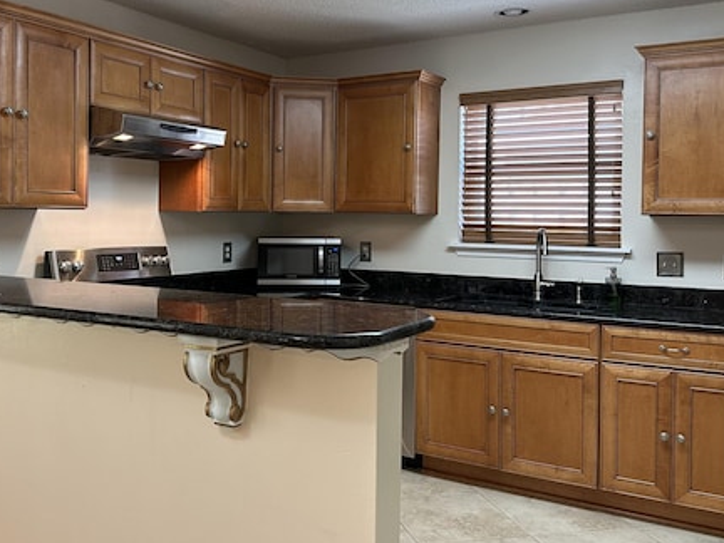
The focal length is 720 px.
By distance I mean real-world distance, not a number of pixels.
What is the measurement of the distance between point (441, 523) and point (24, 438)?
1.93 metres

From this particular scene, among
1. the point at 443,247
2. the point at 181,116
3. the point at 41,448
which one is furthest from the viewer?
the point at 443,247

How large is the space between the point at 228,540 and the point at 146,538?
0.28 meters

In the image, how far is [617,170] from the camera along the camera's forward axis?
394 cm

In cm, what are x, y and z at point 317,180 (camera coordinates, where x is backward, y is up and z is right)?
(-439, 56, -28)

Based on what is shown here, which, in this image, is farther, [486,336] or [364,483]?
[486,336]

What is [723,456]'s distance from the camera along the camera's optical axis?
3233 mm

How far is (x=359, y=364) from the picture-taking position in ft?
5.02

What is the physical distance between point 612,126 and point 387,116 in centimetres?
123

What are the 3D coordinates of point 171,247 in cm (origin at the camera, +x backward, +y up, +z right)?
(-402, 14, -109)

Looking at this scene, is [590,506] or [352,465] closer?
[352,465]

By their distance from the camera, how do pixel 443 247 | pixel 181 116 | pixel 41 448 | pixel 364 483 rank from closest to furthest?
1. pixel 364 483
2. pixel 41 448
3. pixel 181 116
4. pixel 443 247

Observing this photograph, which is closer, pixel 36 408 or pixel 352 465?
pixel 352 465

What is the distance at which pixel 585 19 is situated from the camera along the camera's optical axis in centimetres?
391

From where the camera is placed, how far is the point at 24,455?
2112mm

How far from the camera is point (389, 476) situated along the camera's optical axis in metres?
1.58

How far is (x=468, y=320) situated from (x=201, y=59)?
1949 mm

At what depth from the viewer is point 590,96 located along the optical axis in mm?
3972

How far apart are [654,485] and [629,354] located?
1.91 ft

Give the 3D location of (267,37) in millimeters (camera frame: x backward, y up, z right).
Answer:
(-4273, 1427, -578)

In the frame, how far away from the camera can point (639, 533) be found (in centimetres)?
331

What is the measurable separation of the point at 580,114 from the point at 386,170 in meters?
1.12

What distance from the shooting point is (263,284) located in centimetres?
444
